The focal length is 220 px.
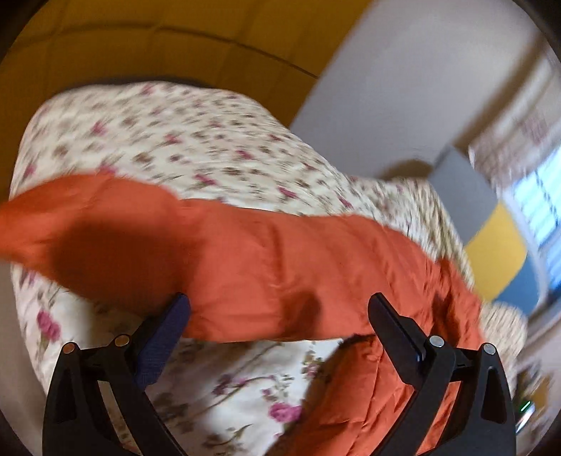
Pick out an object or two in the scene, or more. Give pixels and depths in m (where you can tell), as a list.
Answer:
- jacket (244, 260)
- bed cover (165, 146): 0.273 m

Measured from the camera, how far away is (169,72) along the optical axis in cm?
62.9

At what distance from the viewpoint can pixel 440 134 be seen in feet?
3.148

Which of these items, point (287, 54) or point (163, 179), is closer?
point (163, 179)

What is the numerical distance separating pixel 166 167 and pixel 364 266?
263 millimetres

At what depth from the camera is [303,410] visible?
130 millimetres

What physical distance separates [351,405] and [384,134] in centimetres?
143.7

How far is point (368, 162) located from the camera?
4.345ft

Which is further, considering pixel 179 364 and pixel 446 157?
pixel 446 157

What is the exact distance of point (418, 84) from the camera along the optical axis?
929mm

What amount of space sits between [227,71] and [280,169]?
818mm

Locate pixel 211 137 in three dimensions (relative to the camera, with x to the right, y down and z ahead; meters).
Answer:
(-0.118, -0.157, 0.343)

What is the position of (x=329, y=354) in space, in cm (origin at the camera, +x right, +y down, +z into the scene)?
(4.6, 11.8, 17.9)

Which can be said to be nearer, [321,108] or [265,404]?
[265,404]

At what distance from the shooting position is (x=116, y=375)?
42 mm

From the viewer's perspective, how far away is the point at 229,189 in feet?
0.912

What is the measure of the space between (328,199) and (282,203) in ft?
0.338

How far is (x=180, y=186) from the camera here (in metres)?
0.240
